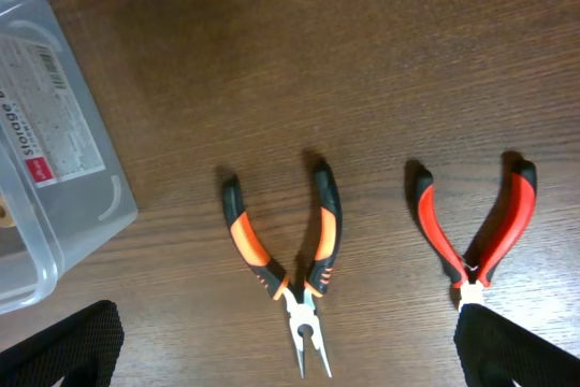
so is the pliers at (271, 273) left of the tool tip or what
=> yes
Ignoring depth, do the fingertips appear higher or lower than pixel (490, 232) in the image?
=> lower
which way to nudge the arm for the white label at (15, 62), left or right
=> left
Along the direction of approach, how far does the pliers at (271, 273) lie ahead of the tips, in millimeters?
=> 124
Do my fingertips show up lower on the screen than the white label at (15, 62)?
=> yes
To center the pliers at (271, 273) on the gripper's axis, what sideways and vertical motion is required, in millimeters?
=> 12 left, 80 down
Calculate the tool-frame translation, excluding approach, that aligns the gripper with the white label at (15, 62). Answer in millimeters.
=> 149 left, 57 up
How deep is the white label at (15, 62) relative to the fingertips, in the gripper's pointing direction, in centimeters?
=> 12.7
